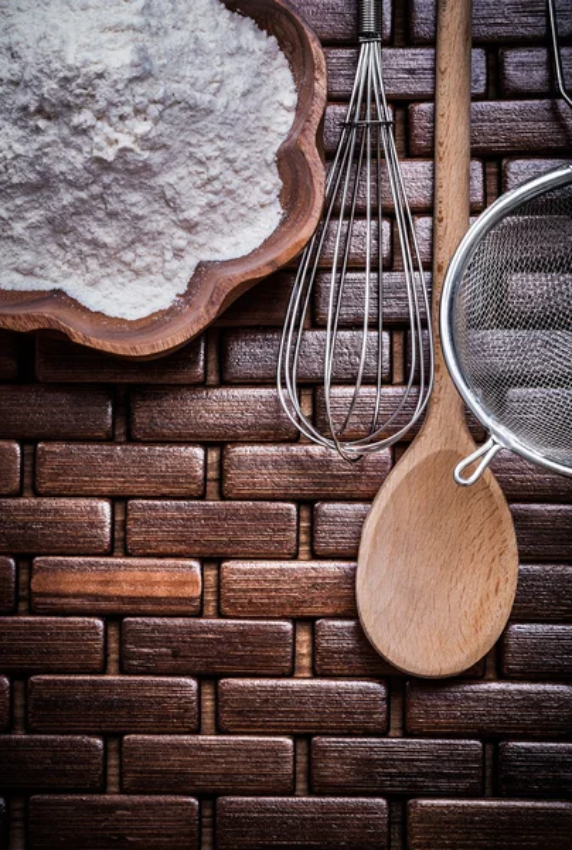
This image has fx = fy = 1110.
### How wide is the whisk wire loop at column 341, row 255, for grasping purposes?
1.9 inches

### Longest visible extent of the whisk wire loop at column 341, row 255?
6.9 inches

